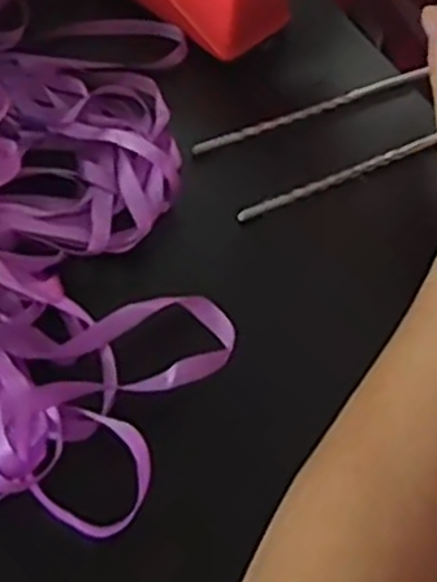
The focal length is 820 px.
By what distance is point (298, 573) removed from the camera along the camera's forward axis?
0.888 ft

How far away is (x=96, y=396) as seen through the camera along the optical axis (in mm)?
359

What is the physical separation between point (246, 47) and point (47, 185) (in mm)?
146

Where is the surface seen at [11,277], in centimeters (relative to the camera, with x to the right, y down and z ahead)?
(-9.1, -0.7, 36.0)

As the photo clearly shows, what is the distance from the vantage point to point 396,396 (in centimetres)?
30.7

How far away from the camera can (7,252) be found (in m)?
0.371

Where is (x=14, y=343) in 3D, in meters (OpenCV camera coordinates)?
(-0.088, 0.022, 0.361)

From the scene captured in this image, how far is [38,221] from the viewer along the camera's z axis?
392 millimetres

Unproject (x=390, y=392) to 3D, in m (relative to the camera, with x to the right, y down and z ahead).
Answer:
(0.063, 0.036, 0.309)

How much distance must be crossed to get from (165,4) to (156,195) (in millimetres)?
149

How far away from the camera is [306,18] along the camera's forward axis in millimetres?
521

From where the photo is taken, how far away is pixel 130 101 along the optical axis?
0.443 m

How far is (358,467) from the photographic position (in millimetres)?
291

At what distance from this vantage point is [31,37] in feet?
1.563
